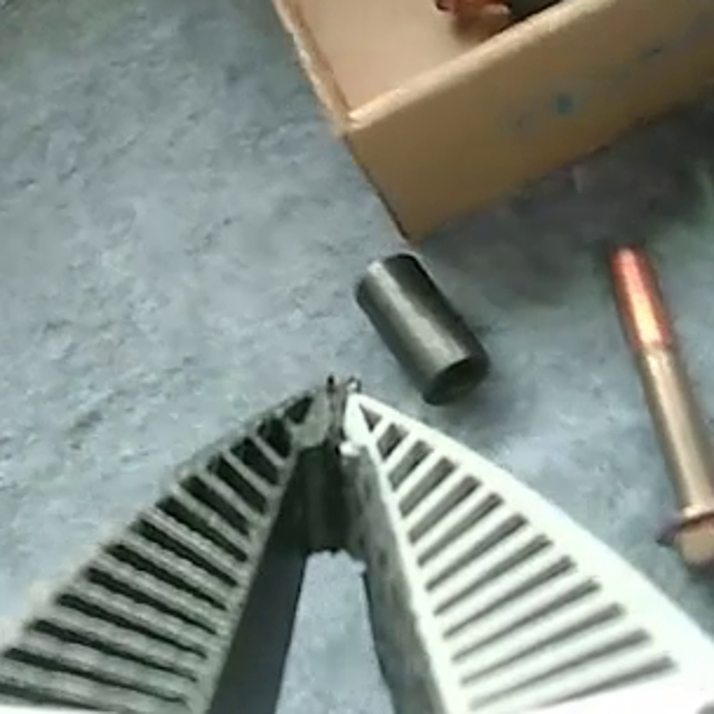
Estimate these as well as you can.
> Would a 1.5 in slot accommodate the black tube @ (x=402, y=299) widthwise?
Yes
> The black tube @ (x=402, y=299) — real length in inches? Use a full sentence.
End to end, the black tube @ (x=402, y=299) spans about 1.5 in.
